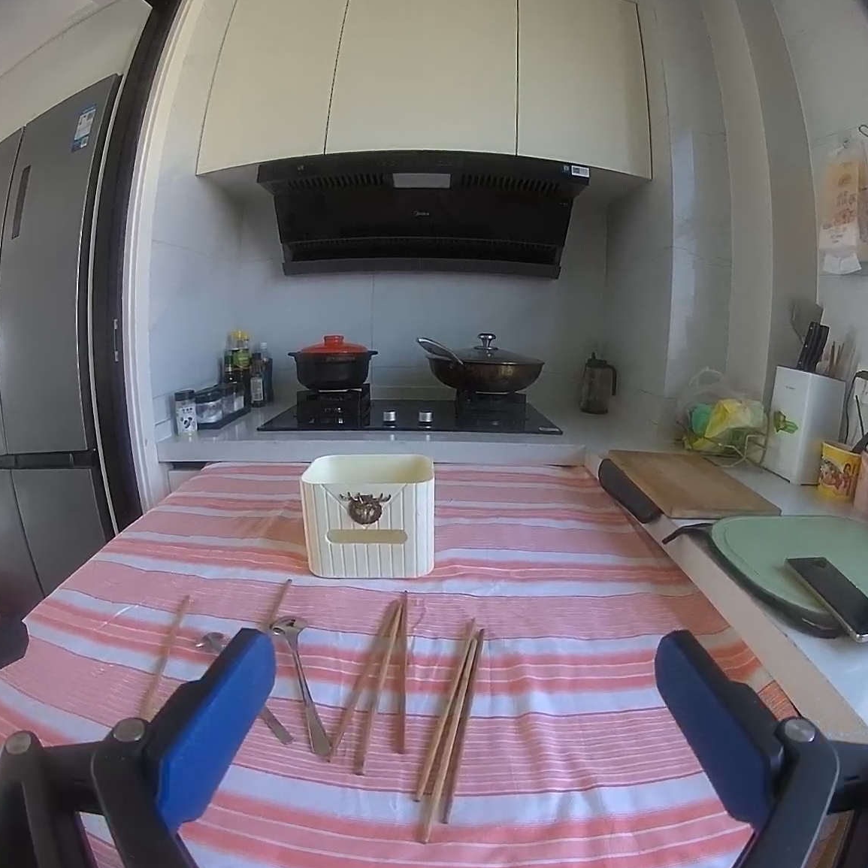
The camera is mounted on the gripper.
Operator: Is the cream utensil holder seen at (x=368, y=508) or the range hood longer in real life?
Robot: range hood
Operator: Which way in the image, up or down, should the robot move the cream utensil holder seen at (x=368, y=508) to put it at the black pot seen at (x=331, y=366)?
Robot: up
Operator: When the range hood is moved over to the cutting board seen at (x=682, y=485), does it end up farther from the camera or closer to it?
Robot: closer
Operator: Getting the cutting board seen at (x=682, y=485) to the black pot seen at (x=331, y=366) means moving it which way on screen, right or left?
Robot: left
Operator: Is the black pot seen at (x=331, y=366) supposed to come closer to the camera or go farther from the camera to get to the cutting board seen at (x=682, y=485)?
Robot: closer
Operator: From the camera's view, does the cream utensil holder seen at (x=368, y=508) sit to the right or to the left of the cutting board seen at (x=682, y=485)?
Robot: left
